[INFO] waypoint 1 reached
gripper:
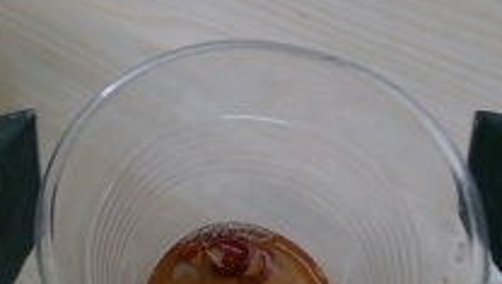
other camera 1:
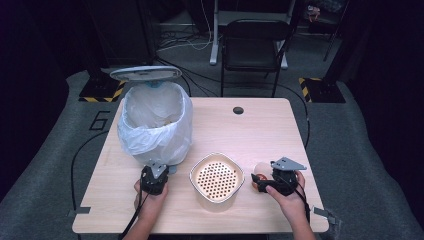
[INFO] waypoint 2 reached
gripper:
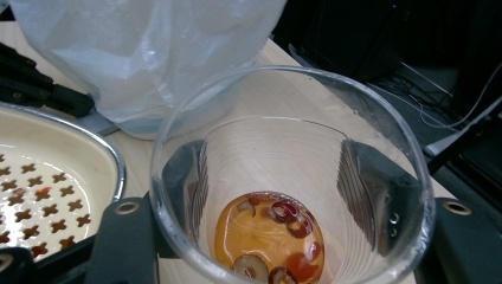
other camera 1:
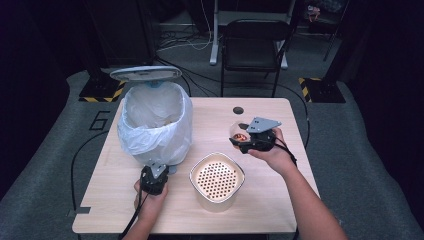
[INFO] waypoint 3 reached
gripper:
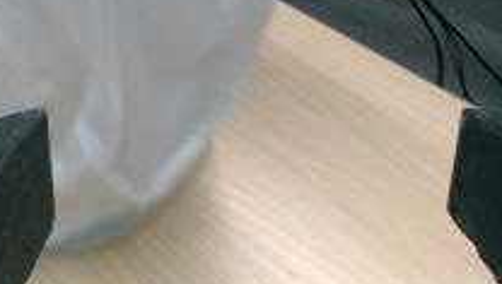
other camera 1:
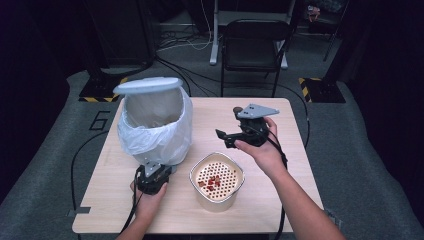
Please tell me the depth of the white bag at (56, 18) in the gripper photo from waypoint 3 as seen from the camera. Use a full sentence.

The distance from the camera to the white bag at (56, 18) in the gripper photo from waypoint 3 is 201mm.

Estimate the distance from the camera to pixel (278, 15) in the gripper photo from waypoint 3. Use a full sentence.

Pixel (278, 15) in the gripper photo from waypoint 3 lies at roughly 573mm from the camera.

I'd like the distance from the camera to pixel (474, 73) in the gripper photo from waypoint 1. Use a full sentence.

The camera is separated from pixel (474, 73) in the gripper photo from waypoint 1 by 234mm.

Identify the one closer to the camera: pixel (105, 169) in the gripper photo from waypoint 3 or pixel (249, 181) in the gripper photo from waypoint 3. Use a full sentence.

Out of pixel (105, 169) in the gripper photo from waypoint 3 and pixel (249, 181) in the gripper photo from waypoint 3, closest to the camera is pixel (105, 169) in the gripper photo from waypoint 3.

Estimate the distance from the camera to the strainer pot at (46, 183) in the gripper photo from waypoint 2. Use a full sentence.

The camera sees the strainer pot at (46, 183) in the gripper photo from waypoint 2 at a depth of 145mm.

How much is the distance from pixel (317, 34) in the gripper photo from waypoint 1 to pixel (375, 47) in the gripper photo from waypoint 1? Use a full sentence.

From pixel (317, 34) in the gripper photo from waypoint 1 to pixel (375, 47) in the gripper photo from waypoint 1 it is 26mm.

